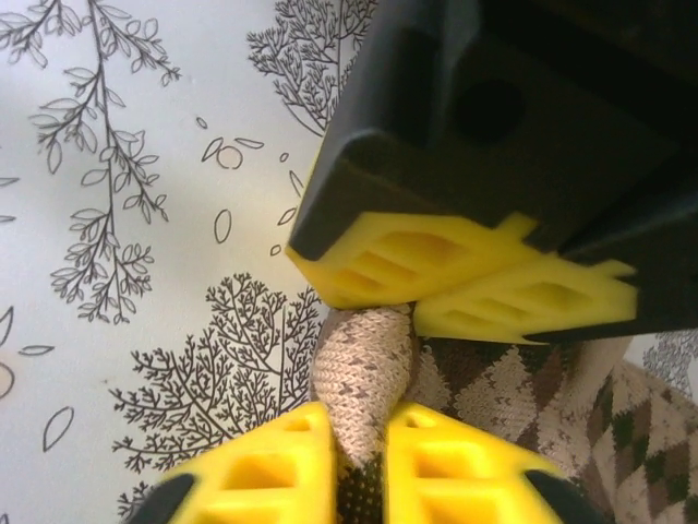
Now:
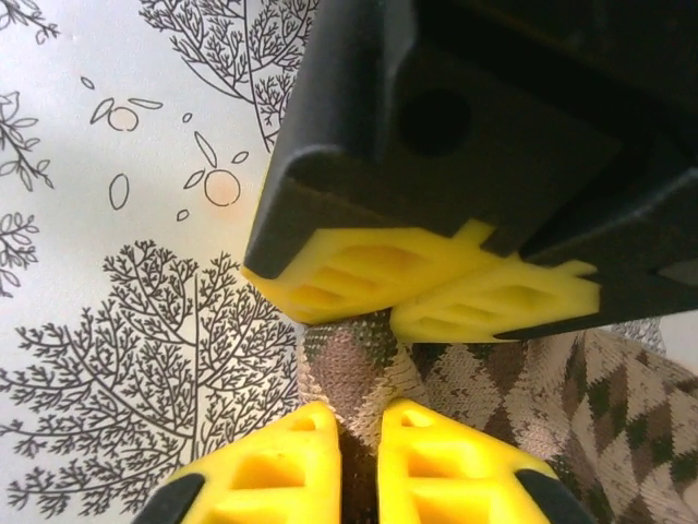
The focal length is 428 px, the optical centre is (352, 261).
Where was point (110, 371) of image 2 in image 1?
[207, 395]
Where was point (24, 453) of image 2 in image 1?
[133, 468]
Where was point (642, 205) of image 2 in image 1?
on the gripper
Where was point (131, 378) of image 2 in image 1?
[224, 402]
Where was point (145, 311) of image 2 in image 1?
[239, 340]
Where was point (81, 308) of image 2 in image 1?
[185, 335]
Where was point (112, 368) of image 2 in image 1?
[209, 392]
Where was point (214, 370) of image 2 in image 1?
[295, 398]
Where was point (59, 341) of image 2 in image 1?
[166, 365]
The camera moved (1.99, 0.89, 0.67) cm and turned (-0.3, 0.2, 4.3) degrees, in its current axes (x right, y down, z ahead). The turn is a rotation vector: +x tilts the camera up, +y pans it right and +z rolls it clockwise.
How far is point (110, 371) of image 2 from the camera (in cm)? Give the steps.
Same point in image 1: (207, 395)
Lens distortion: small
Without the rotation = (207, 395) rotated by (0.3, -0.2, -4.3) degrees = (216, 403)
Disparity in x = 216 - 110 = 106 px
Pixels from centre = 216 - 352 = -136 px
Depth = (focal length * move right - pixels from centre * move ahead) / disparity = (428 * 1.99 - (-136) * 0.67) / 106 = (851.72 - (-91.12)) / 106 = 942.84 / 106 = 8.9 cm
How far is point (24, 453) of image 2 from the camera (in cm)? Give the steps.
Same point in image 1: (133, 468)
Lens distortion: small
Without the rotation = (133, 468) rotated by (0.3, -0.2, -4.3) degrees = (148, 481)
Disparity in x = 148 - 24 = 124 px
Pixels from centre = 148 - 352 = -204 px
Depth = (focal length * move right - pixels from centre * move ahead) / disparity = (428 * 1.99 - (-204) * 0.67) / 124 = (851.72 - (-136.68)) / 124 = 988.4 / 124 = 8.0 cm
